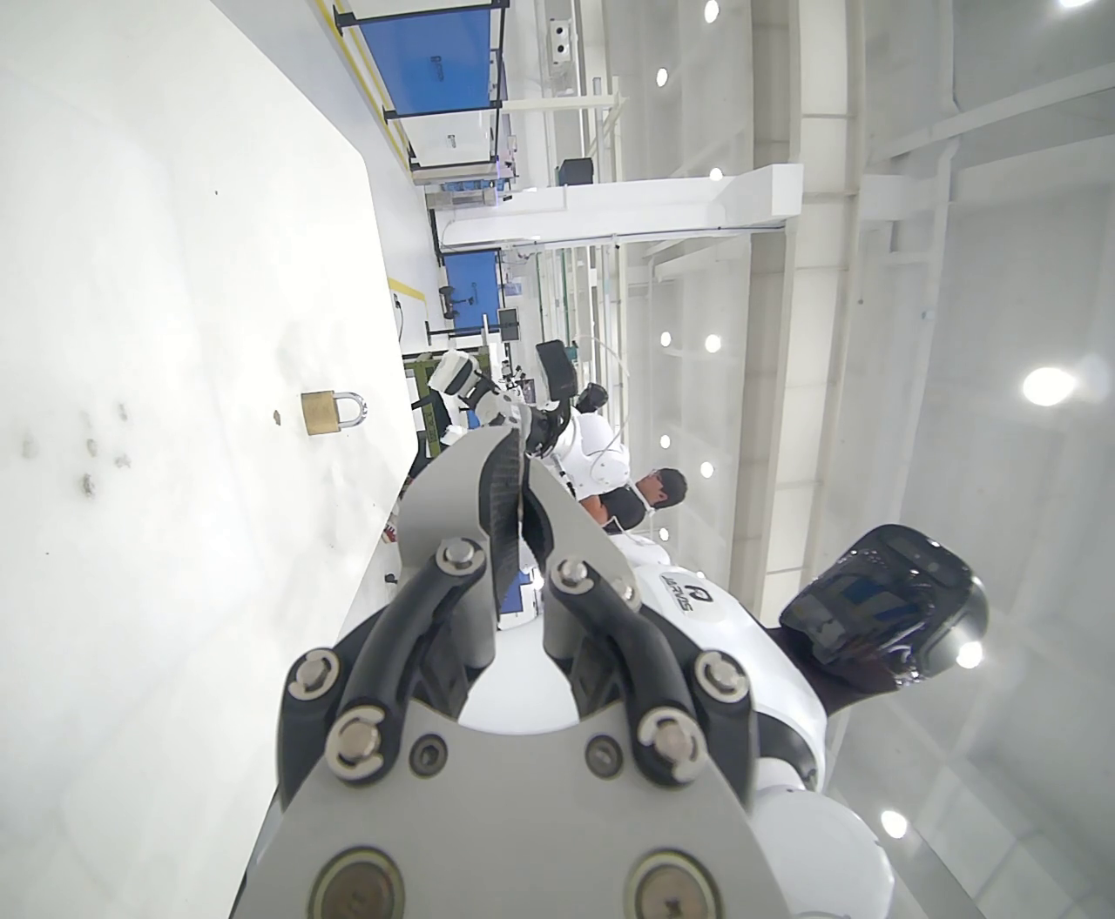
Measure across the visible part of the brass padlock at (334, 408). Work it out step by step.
Real size ≈ 4.4 cm
Edges: (332, 390), (337, 432)
Apparent size = √((337 - 332)² + (432 - 390)²) = 42 px
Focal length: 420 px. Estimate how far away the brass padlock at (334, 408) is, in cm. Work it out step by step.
Distance = focal length × real size / apparent size = 420 × 4.4 / 42 = 44.0 cm
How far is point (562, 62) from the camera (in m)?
4.29
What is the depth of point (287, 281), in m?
0.42
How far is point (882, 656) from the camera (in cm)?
47.3
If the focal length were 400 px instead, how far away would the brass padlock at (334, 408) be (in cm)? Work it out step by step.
Distance = focal length × real size / apparent size = 400 × 4.4 / 42 = 41.9 cm
